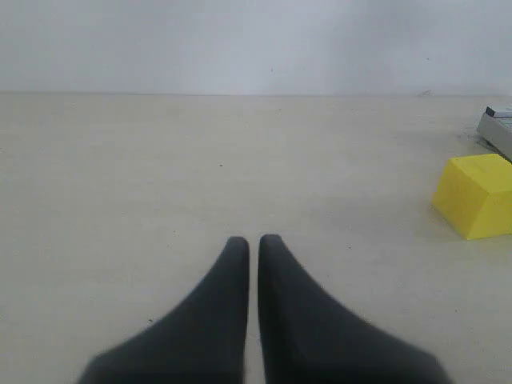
What is the fingertip distance to the cube near x=478, y=194?
1: 32.7 centimeters
2: 18.6 centimeters
3: 10.6 centimeters
4: 57.3 centimeters
1
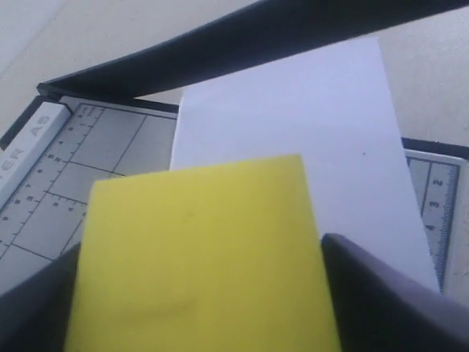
What is the fingertip distance to the paper near x=292, y=120?
1: 14.4 centimeters
2: 10.0 centimeters
3: 20.8 centimeters
4: 30.0 centimeters
2
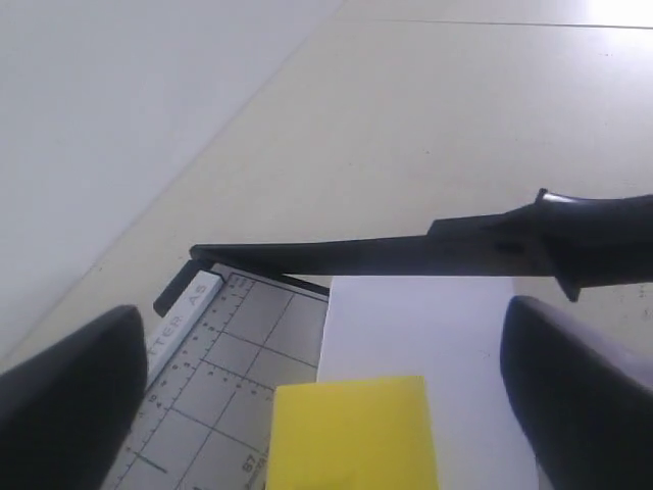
What is the fingertip distance to the white paper near x=418, y=338?
1: 27.0 centimeters
2: 44.1 centimeters
3: 16.5 centimeters
3
